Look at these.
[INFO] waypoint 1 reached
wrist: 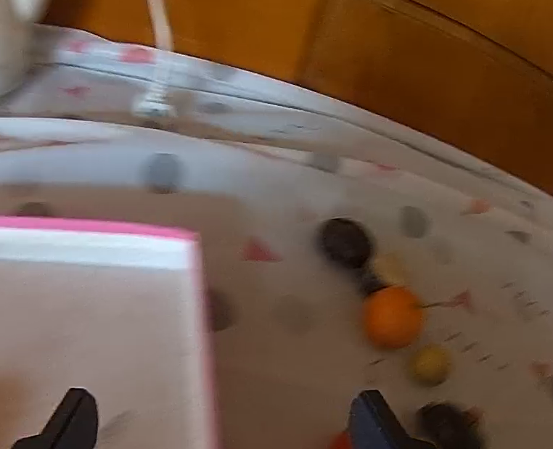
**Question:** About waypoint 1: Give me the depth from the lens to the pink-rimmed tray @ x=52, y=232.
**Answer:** Its depth is about 23.9 cm.

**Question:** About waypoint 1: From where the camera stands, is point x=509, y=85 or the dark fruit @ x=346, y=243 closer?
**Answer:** I'd say the dark fruit @ x=346, y=243.

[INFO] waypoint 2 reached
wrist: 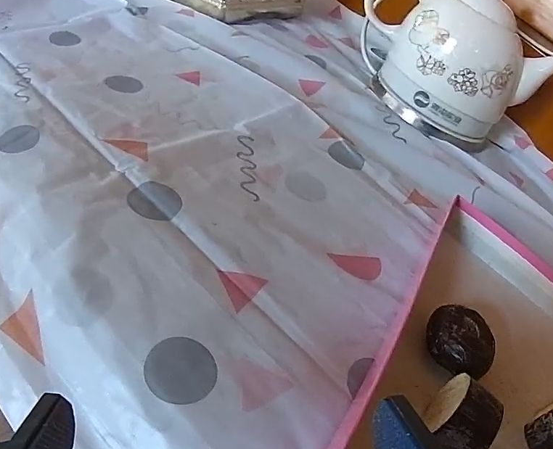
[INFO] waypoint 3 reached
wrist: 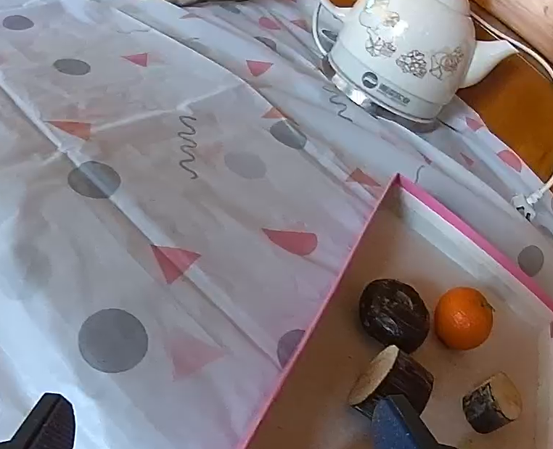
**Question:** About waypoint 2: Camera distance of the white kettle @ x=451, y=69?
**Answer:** Looks like 42.0 cm.

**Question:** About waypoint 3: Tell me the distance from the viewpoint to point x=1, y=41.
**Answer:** 31.4 cm from the camera.

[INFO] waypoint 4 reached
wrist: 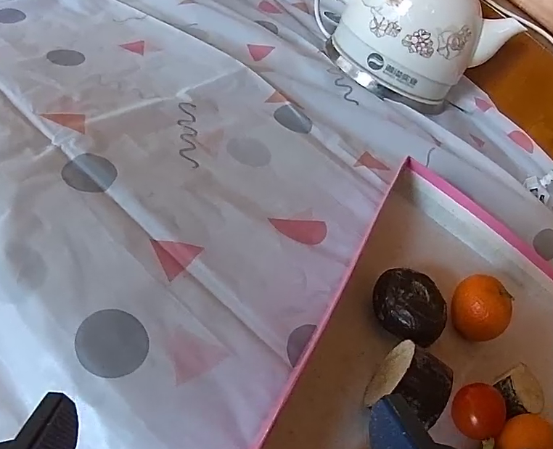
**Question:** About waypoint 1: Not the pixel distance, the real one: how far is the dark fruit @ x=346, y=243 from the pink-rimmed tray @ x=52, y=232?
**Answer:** ~20.2 cm

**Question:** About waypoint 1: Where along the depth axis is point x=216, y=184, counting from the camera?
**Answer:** Estimated at 34.3 cm.

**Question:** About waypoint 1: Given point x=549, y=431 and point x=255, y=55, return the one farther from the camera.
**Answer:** My answer is point x=255, y=55.

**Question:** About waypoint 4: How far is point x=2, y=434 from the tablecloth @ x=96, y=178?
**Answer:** Around 14.3 cm.

